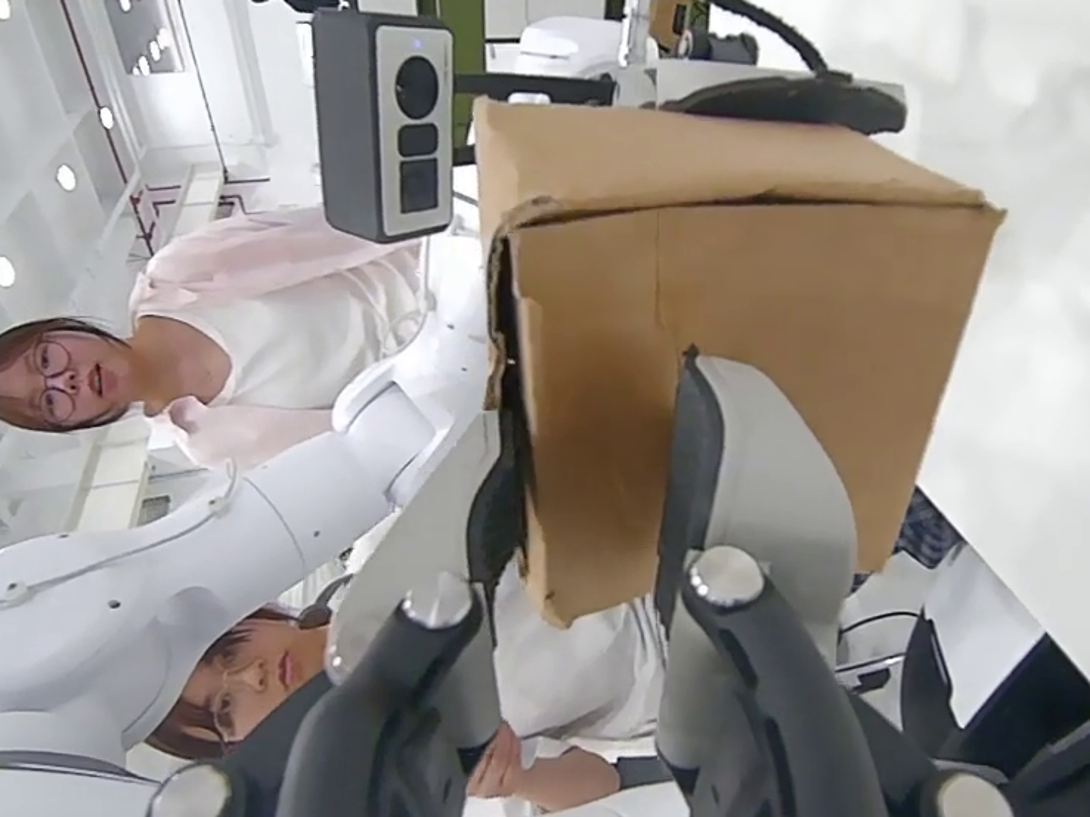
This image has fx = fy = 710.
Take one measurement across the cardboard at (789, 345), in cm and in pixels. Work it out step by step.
Physical span ≈ 9.4 cm
Edge pixels: (497, 364), (960, 334)
Span in pixels = sqrt((960 - 497)^2 + (364 - 334)^2) = 464 px
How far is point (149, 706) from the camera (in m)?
0.43
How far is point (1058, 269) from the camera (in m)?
0.30
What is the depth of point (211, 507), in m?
0.46
